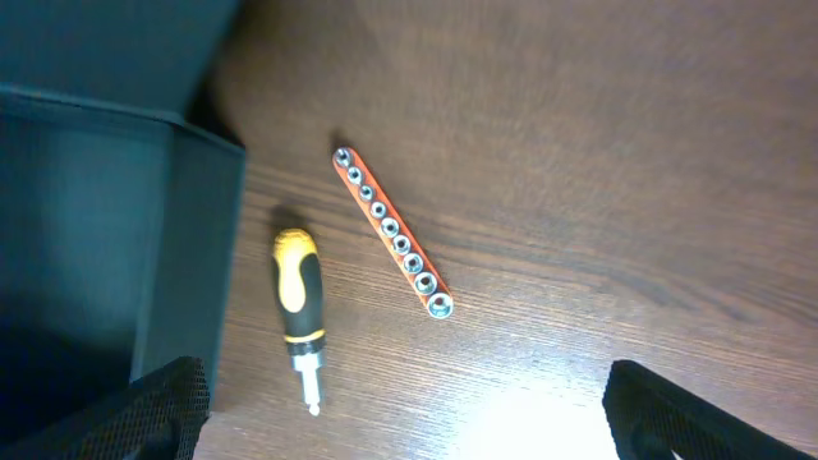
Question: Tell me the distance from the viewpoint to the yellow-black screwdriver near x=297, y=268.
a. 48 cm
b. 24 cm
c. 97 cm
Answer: b. 24 cm

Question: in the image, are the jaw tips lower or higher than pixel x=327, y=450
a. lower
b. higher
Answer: b. higher

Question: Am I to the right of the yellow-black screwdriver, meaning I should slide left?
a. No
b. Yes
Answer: b. Yes

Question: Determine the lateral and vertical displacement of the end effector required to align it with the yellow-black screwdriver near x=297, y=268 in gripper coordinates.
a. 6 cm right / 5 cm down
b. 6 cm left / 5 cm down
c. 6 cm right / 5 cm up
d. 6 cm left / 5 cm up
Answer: b. 6 cm left / 5 cm down

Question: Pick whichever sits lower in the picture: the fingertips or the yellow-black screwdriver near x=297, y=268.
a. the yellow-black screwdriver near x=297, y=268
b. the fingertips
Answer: b. the fingertips

